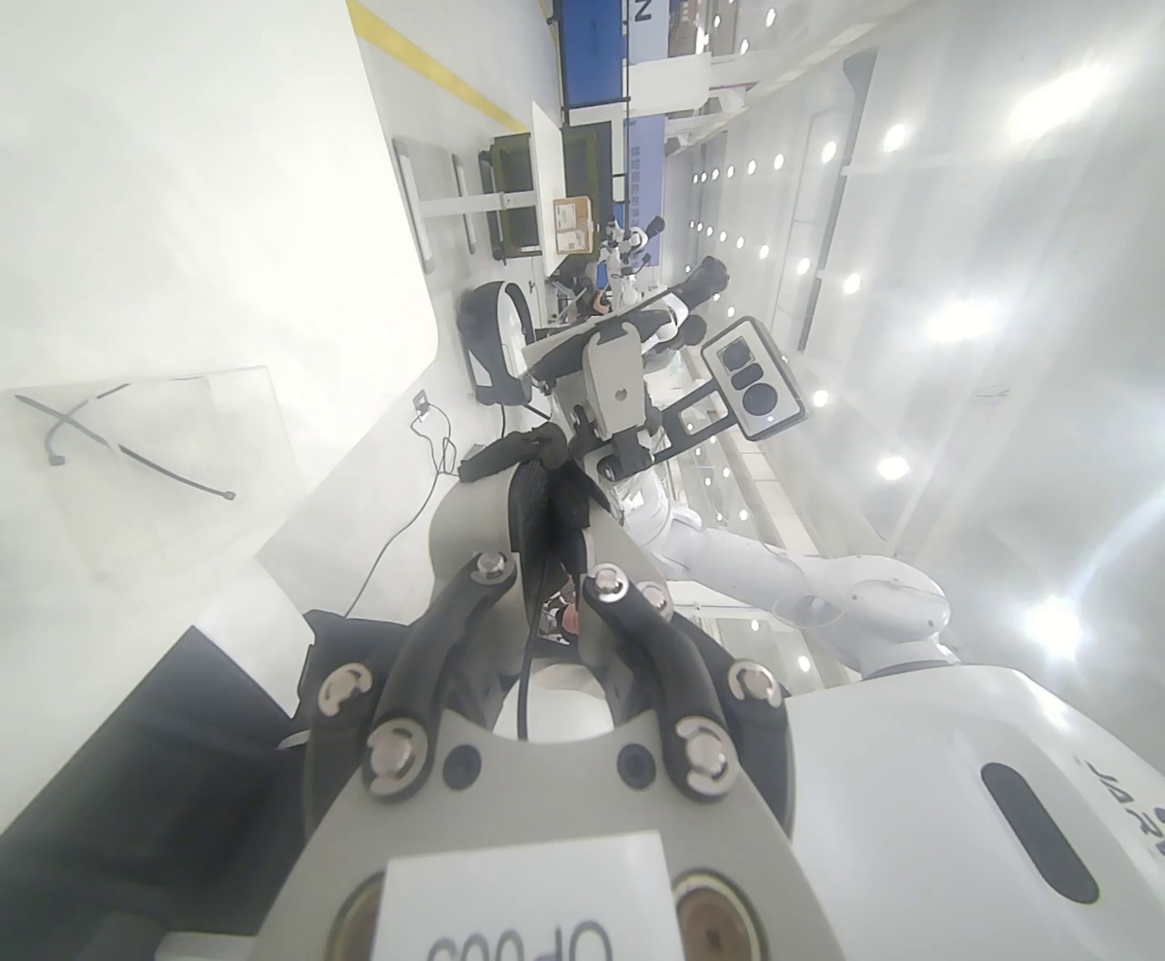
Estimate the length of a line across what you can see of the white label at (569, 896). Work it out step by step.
Real size ≈ 3.4 cm
Edge pixels: (383, 896), (671, 896)
Apparent size = 671 - 383 = 288 px
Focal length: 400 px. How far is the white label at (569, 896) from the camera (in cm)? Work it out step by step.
Depth = focal length · real size / apparent size = 400 · 3.4 / 288 = 4.7 cm
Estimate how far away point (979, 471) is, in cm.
333.0
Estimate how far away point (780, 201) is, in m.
5.363
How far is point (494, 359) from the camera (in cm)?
223.5
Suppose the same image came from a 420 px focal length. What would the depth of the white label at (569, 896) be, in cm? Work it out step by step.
Depth = focal length · real size / apparent size = 420 · 3.4 / 288 = 5.0 cm
